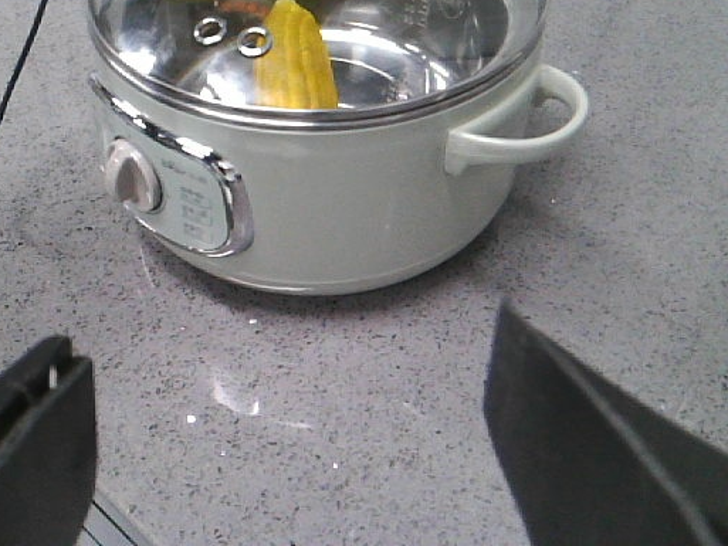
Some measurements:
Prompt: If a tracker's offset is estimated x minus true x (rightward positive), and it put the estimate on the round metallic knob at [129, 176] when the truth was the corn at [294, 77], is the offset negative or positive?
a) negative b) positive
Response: a) negative

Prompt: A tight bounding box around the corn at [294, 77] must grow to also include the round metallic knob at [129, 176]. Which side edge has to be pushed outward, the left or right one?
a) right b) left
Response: b) left

